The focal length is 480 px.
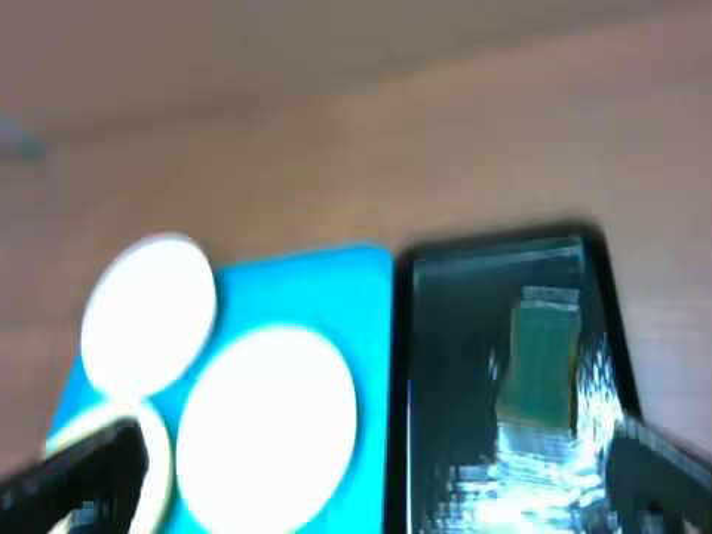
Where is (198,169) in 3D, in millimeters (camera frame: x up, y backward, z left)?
(145, -725, 235)

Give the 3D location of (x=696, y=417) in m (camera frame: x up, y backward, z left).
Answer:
(-0.109, -0.337, -0.247)

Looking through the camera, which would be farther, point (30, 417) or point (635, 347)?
point (30, 417)

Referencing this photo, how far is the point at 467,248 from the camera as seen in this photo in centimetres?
46.4

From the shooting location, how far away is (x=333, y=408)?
1.461 ft

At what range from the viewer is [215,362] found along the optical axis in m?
0.519

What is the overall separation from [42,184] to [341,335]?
2.363ft

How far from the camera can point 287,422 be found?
0.457 metres

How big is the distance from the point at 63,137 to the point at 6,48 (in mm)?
199

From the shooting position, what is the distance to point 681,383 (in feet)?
1.152

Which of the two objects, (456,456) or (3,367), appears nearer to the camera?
(456,456)

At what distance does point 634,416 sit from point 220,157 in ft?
2.016

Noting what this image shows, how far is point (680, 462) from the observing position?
0.234 ft

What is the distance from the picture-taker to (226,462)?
1.510ft

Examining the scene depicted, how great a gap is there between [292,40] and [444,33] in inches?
7.99

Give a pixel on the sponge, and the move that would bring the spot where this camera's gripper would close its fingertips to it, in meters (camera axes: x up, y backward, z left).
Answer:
[542,364], offset (-0.042, -0.276, -0.143)

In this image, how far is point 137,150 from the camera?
819 mm

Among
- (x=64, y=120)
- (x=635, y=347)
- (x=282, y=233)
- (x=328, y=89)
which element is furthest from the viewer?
(x=64, y=120)
